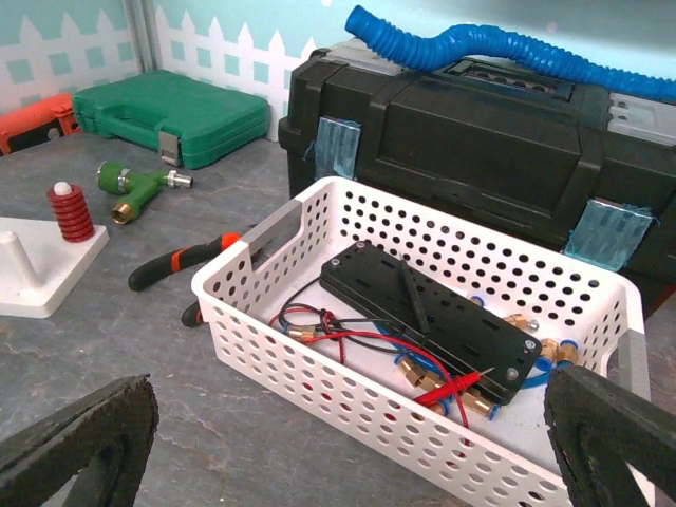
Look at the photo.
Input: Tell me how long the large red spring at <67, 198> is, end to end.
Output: Around 0.059 metres.
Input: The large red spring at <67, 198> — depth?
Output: Around 0.382 metres.
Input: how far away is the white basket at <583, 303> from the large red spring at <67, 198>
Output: Around 0.476 metres.
